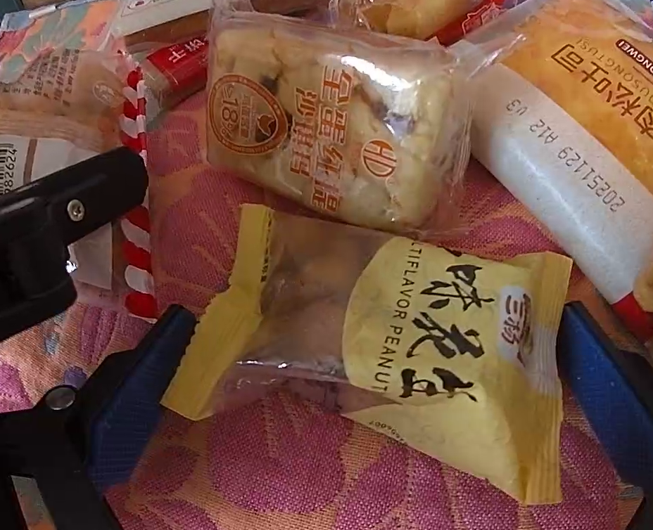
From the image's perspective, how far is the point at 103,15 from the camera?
227mm

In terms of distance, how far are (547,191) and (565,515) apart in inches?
3.45

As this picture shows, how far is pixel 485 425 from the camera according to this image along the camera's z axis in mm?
80

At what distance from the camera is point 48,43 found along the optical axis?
23.1 cm

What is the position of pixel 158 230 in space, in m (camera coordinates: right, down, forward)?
(-0.058, -0.010, 0.143)

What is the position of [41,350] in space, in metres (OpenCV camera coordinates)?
(-0.100, 0.034, 0.127)

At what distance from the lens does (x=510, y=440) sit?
7.9 centimetres

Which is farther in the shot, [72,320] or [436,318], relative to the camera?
[72,320]

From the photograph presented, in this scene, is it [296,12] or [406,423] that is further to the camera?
[296,12]

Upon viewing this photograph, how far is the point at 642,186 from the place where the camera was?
9.3 cm

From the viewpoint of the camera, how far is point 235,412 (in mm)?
111

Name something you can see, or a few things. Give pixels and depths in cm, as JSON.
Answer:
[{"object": "egg crisp cake pack", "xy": [335, 131], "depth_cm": 10.5}, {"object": "yellow peanut packet", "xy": [426, 356], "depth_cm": 8.5}, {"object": "long orange bread pack", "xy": [588, 102], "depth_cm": 10.2}]

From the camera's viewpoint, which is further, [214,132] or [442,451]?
[214,132]

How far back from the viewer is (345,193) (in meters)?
0.112

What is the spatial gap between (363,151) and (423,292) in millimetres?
38

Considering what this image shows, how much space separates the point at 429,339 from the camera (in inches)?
3.44

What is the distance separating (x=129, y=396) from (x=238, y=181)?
0.288 ft

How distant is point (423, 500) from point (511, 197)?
3.65 inches
